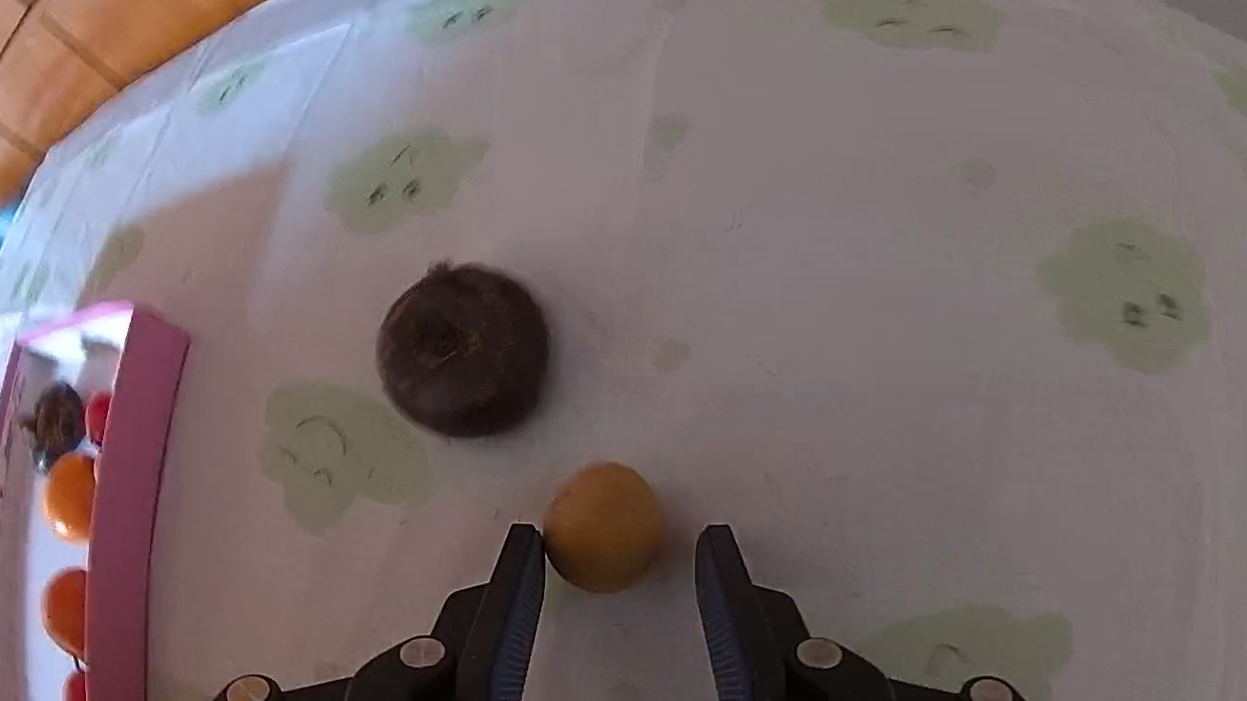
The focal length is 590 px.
**Rotate the picture 90 degrees anticlockwise: which edge, bottom or top, is the pink-rimmed white tray at pixel <124, 350> now closer to?**
Bottom.

**Starting a slow downward pan at the top of the picture, which would a viewer see before the other: the small yellow-green fruit at pixel <602, 518> or the dark fruit at pixel <464, 345>?**
The dark fruit.

